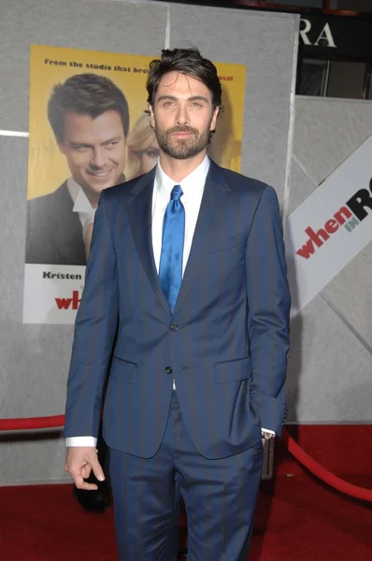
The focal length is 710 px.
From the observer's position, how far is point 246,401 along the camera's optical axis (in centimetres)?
190

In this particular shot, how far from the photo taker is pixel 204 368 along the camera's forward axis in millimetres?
1883

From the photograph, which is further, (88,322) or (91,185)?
(91,185)

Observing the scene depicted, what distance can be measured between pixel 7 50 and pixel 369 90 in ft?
15.8

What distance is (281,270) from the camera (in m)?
1.94

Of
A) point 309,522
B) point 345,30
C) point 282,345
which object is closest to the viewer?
point 282,345

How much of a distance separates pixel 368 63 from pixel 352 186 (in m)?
2.79

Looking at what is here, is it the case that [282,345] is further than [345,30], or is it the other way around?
[345,30]

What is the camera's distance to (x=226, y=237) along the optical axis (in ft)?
6.26

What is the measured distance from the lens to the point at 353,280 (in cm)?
422

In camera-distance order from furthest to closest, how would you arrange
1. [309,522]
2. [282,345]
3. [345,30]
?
[345,30]
[309,522]
[282,345]

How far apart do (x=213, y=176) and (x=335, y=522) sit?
7.46 ft

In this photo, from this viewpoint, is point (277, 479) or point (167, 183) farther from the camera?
point (277, 479)

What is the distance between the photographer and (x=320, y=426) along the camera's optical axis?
4270mm

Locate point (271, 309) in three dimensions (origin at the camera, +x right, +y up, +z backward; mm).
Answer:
(227, -76, -1895)

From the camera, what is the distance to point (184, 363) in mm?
1880

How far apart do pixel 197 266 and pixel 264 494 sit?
2382 millimetres

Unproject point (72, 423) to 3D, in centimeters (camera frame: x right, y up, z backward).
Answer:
(-31, -39, -196)

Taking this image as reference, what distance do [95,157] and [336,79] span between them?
4.88 meters

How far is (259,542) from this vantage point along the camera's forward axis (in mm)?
3289

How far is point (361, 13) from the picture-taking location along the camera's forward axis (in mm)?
6238

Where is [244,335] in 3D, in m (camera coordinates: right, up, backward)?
(0.16, -0.15, -1.93)

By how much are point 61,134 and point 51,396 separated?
4.53 feet
